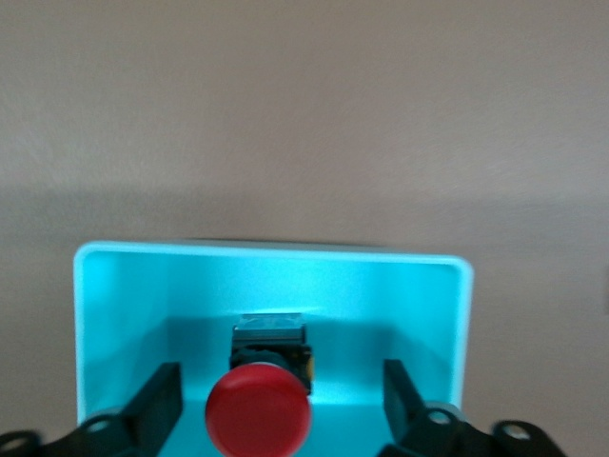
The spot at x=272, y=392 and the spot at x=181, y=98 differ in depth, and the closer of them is the spot at x=272, y=392.
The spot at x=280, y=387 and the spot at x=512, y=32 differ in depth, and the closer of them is the spot at x=280, y=387.
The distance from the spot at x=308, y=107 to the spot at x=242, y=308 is 0.12 metres.
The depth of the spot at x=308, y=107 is 0.20 metres.
